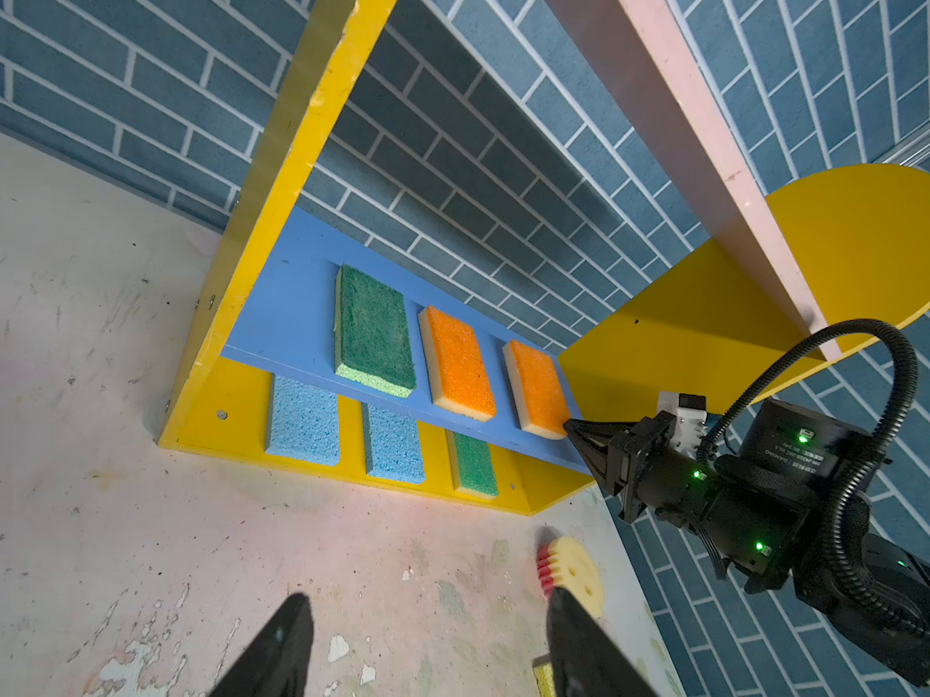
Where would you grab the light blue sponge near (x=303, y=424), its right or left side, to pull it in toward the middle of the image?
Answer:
right
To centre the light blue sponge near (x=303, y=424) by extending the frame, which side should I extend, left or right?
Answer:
left
